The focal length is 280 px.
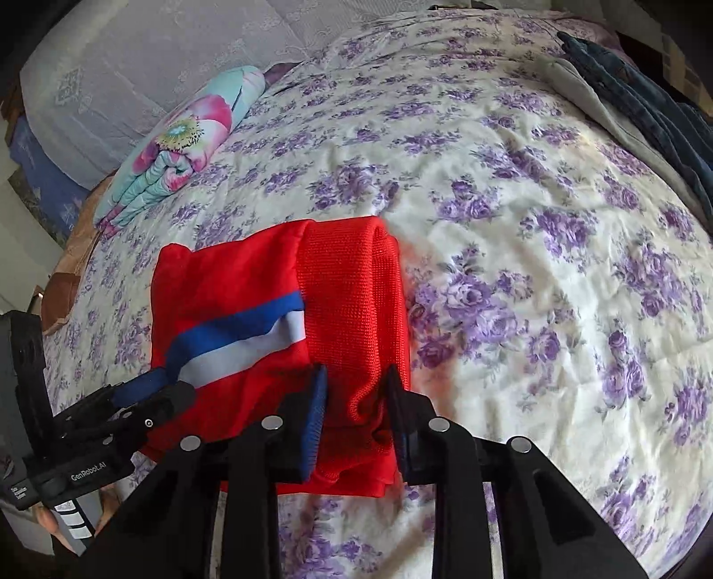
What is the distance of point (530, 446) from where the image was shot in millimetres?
61

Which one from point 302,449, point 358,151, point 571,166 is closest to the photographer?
point 302,449

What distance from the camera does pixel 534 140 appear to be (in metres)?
0.196

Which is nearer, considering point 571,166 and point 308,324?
point 308,324

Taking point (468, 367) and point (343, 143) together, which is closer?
point (468, 367)

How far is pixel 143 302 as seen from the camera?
0.242 metres

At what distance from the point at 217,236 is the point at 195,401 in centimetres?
19.6

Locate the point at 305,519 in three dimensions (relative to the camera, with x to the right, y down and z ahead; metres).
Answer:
(-0.028, 0.115, 0.111)

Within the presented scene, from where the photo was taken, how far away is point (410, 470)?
6.3cm

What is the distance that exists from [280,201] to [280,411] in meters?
0.227

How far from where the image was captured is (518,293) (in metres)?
0.134

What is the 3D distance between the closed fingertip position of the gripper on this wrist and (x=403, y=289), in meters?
0.059

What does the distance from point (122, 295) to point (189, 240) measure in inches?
6.01

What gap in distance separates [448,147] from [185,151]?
400 millimetres

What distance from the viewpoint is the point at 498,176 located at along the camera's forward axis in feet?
0.604

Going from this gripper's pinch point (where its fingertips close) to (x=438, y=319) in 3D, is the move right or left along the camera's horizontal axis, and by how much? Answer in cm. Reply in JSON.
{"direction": "right", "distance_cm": 4.1}

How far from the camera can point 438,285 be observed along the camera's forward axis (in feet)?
0.495

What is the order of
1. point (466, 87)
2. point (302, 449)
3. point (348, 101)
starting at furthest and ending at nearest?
point (348, 101), point (466, 87), point (302, 449)

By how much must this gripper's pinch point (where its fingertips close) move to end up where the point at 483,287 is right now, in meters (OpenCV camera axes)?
(0.069, -0.046, 0.013)

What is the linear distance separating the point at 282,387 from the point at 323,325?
3.6cm

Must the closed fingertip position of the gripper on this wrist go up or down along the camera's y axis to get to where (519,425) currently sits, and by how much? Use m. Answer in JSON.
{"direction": "down", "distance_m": 0.020}

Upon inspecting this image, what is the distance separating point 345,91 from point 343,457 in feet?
1.824

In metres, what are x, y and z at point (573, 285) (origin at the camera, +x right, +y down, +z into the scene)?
(0.125, -0.011, 0.124)

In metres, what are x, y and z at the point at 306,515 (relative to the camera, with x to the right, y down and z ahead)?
(-0.028, 0.112, 0.113)

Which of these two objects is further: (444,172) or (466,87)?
(466,87)

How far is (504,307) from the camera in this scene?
0.133 meters

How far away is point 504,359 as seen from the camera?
0.395 feet
